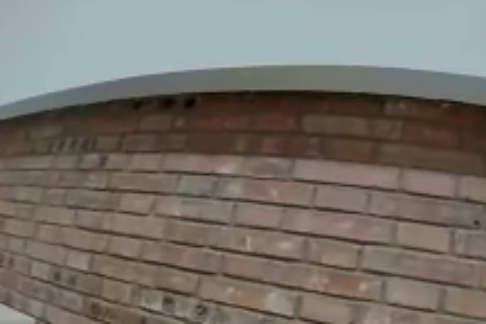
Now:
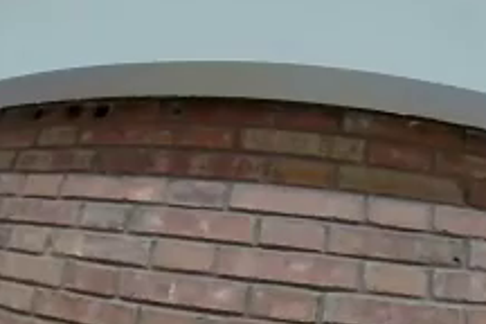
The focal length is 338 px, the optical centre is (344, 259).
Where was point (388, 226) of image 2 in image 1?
[419, 193]
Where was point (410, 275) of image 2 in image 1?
[436, 234]
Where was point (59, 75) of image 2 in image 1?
[156, 77]
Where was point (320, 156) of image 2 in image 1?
[365, 135]
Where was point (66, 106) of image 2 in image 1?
[161, 100]
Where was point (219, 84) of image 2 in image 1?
[282, 81]
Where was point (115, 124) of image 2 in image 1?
[202, 113]
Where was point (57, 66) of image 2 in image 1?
[154, 70]
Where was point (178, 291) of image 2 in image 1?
[253, 242]
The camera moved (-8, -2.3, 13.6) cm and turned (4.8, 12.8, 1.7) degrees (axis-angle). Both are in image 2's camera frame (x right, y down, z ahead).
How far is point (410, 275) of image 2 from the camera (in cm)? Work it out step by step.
Same point in image 1: (436, 234)
Lens distortion: small
Without the rotation = (436, 234) rotated by (-4.8, -12.8, -1.7) degrees = (358, 261)
Disparity in x = 358 − 410 = -52 px
Pixels from centre = 358 − 344 = 14 px
Depth = (focal length × move right − pixels from centre × move ahead) / disparity = (338 × (-8) − 14 × 13.6) / (-52) = (-2704 − 190.4) / (-52) = -2894.4 / (-52) = 55.7 cm
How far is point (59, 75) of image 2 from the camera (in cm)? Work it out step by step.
Same point in image 1: (156, 77)
Lens distortion: too large to triangulate
Depth by eye ≈ 47.4 cm
